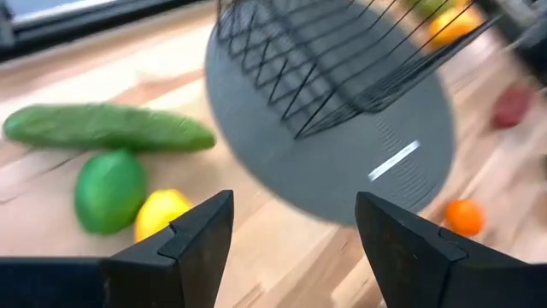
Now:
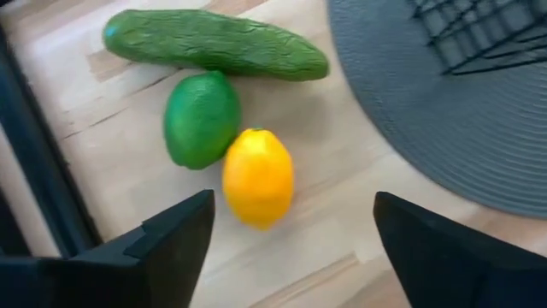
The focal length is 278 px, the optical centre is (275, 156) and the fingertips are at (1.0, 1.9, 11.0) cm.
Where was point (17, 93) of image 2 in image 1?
out of view
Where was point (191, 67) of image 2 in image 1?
[95, 148]
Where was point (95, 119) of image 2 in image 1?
out of view
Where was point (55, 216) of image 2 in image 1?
out of view
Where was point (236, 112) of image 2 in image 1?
[142, 181]
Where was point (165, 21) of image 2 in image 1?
[72, 113]
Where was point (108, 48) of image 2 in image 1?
[9, 138]
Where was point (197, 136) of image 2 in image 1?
[110, 202]
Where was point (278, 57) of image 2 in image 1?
[175, 135]
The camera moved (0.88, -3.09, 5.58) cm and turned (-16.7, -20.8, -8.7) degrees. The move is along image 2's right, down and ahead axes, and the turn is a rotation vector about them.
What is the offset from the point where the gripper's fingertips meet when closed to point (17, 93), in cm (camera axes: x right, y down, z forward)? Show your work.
In image 1: out of view, so can't triangulate
Depth ≈ 20.5 cm
Right of the camera ≈ -19.3 cm
Down from the camera ≈ -4.7 cm
Offset = (right, down, depth) − fingertips = (-19.3, -4.7, 20.5) − (1.0, 1.9, 11.0) = (-20.3, -6.6, 9.5) cm
Between the fingers? no
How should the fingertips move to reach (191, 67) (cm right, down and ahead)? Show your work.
In image 1: (95, 148)
Lens distortion: small
With the camera's turn undone = (95, 148) rotated by (16.7, 20.8, 8.7) degrees = (218, 53)
Shift in x = 218 − 191 = 27 px
Pixels from centre = 218 − 275 = -57 px
Depth = (focal length × move right − pixels from centre × move ahead) / shift = (278 × 0.88 − (-57) × 5.58) / 27 = (244.64 − (-318.06)) / 27 = 562.7 / 27 = 20.8 cm
Right of the camera = (x − centre x) × depth / focal length = (191 − 275) × 20.8 / 278 = -6.3 cm
Down from the camera = (y − centre y) × depth / focal length = (67 − 156) × 20.8 / 278 = -6.7 cm
Offset = (right, down, depth) − fingertips = (-6.3, -6.7, 20.8) − (1.0, 1.9, 11.0) = (-7.3, -8.6, 9.8) cm
Between the fingers? no
